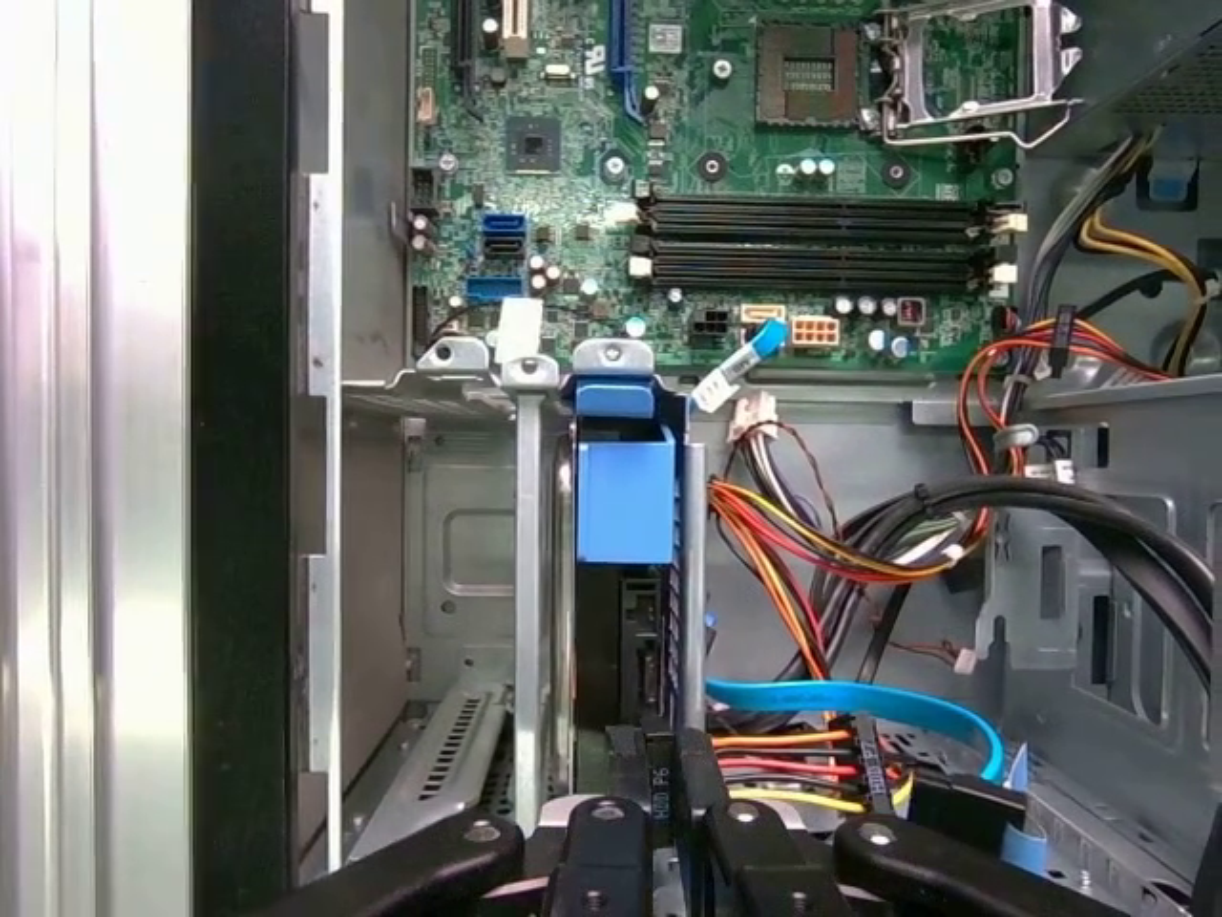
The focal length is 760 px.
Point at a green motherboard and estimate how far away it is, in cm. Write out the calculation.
Position in the image: (646, 167)
Endpoints: (411, 182), (1014, 187)
Size in pixels = √((1014 − 411)² + (187 − 182)²) = 603 px
Real size ≈ 24.4 cm
Distance from the camera = focal length × real size / size in pixels = 760 × 24.4 / 603 = 30.8 cm
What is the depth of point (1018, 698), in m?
0.304
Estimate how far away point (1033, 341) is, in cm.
27.7
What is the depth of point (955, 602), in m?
0.326
